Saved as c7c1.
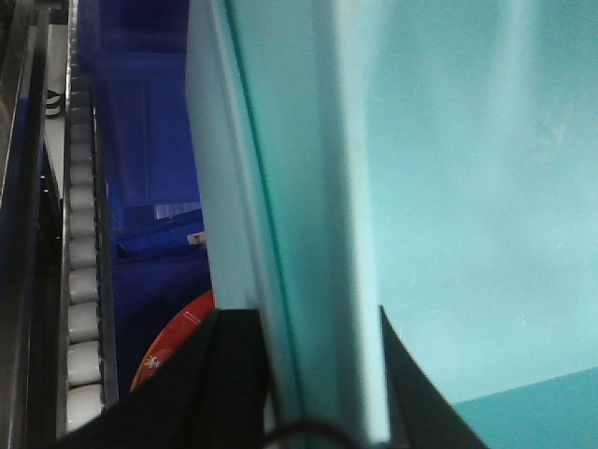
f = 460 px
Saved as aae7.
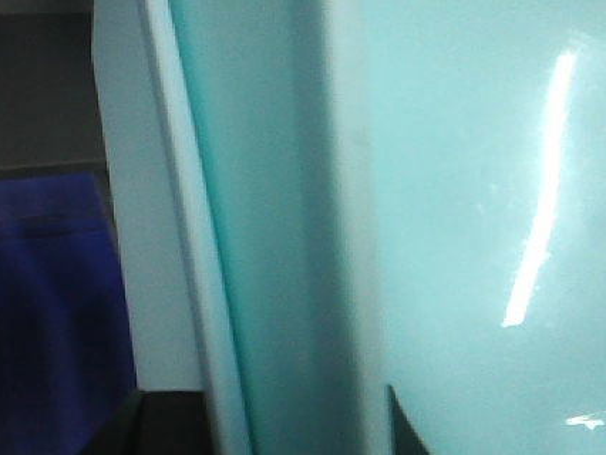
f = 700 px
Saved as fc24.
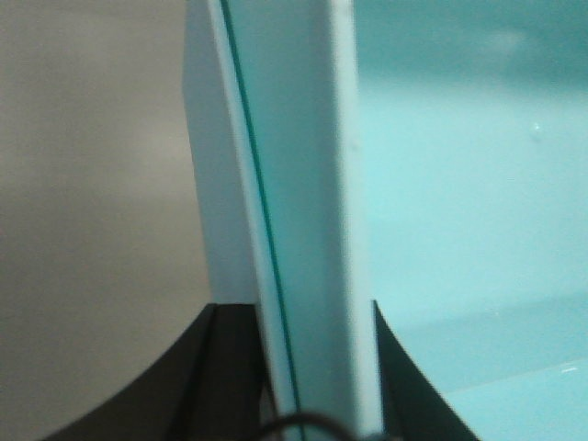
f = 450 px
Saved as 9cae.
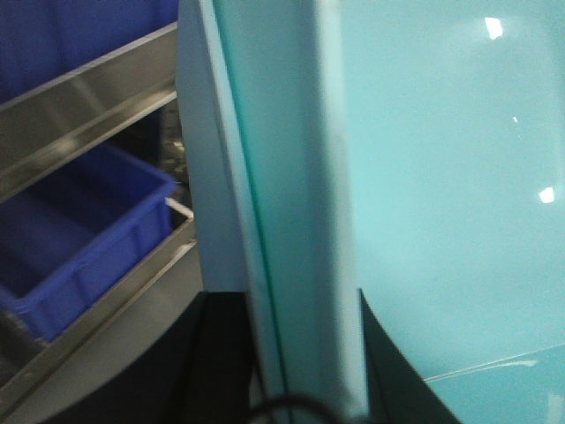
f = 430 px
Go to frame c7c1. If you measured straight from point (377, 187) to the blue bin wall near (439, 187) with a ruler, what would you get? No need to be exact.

3 cm

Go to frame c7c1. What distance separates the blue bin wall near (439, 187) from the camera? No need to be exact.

21 cm

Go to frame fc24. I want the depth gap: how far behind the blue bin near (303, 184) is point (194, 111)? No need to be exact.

13 cm

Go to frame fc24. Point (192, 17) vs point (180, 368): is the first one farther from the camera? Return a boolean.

true

